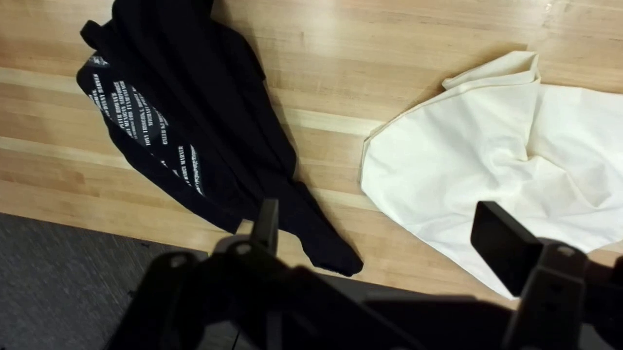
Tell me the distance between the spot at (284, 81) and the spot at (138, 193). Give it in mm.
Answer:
360 mm
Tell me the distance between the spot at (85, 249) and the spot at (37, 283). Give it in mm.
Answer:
831 mm
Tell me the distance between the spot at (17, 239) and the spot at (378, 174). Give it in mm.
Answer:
2941 mm
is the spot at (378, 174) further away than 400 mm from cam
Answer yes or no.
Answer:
yes
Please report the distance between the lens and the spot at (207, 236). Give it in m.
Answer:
0.673 m
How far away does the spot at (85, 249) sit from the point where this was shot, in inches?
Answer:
93.4 in
